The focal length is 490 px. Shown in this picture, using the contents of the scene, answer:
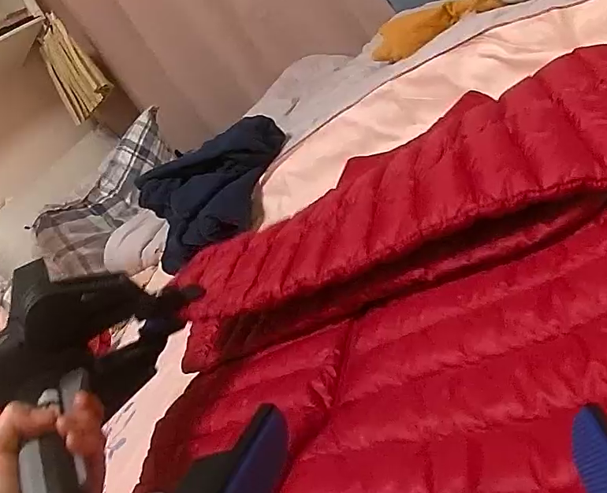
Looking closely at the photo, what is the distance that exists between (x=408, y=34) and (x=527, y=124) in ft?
2.30

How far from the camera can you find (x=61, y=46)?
1546 millimetres

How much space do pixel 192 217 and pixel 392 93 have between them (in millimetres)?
398

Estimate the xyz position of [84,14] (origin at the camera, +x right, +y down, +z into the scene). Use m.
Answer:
(-0.901, -0.883, 1.596)

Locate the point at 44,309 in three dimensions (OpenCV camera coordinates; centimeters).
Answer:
(-15.2, 3.1, 25.0)

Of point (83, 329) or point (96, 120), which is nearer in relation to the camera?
point (83, 329)

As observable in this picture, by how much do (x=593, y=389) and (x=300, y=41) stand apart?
1451mm

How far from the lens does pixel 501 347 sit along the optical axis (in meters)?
0.19

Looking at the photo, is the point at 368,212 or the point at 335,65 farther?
the point at 335,65

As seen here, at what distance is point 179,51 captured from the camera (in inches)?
62.11

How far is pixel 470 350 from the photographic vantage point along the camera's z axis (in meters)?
0.20

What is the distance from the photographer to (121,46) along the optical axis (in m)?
1.63

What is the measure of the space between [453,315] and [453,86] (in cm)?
42.1

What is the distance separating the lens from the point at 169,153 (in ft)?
5.01

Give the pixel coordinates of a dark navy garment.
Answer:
[207,185]

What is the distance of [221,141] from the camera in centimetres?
82.3

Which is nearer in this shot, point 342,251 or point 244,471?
point 244,471

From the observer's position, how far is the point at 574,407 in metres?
0.14
